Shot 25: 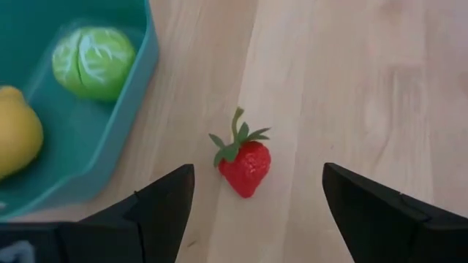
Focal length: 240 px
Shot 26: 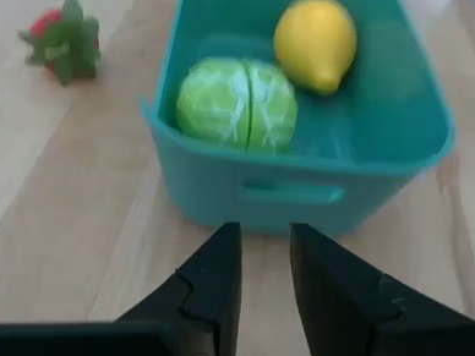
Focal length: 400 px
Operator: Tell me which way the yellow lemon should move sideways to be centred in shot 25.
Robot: Right.
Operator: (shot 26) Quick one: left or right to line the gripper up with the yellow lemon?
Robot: Right.
